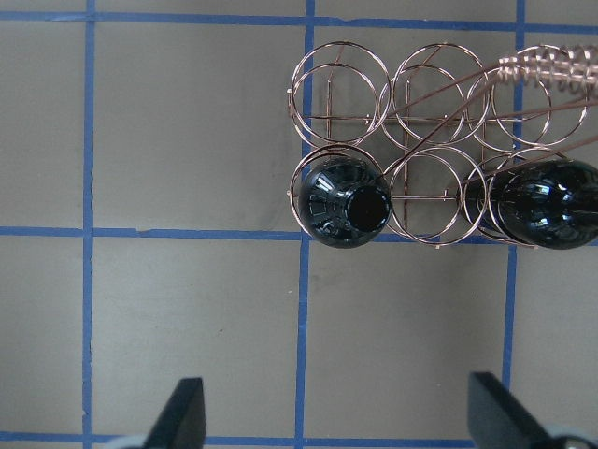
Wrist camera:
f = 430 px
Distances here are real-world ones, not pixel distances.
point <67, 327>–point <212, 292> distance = 16.9 cm
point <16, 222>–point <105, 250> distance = 10.4 cm
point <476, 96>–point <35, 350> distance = 56.9 cm
